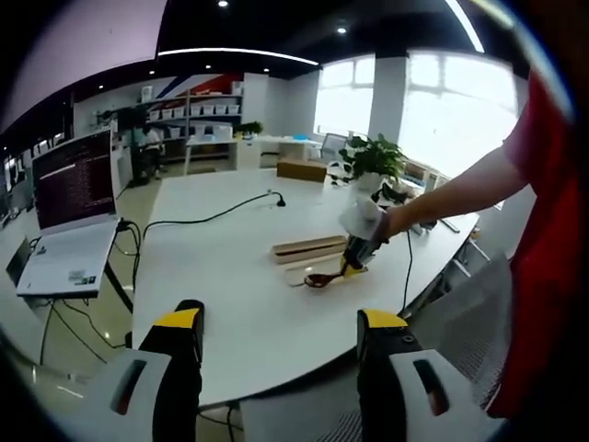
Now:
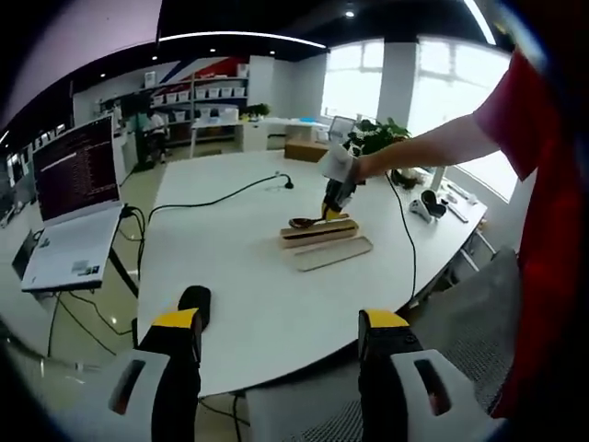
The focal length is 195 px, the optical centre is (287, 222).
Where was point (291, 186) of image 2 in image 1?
[283, 204]
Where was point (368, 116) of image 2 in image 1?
[359, 133]
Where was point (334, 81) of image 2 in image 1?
[326, 98]
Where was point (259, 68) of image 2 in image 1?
[253, 86]
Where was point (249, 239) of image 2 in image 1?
[243, 256]
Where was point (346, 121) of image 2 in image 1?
[338, 138]
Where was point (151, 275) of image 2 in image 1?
[146, 289]
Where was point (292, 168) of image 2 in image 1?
[284, 187]
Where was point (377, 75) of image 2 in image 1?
[369, 91]
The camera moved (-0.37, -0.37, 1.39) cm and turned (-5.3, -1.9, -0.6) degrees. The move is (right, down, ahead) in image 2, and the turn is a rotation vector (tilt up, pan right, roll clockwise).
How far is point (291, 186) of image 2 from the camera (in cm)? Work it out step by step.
Match in image 1: (283, 204)
Lens distortion: small
Without the rotation = (283, 204) rotated by (5.3, 1.9, 0.6) degrees = (290, 186)
Shift in x = 290 - 291 = -1 px, too small to triangulate
Depth by eye ~ 78.6 cm
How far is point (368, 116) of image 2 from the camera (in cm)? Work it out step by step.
Match in image 1: (359, 133)
Lens distortion: too large to triangulate
Depth by eye ~ 305.5 cm
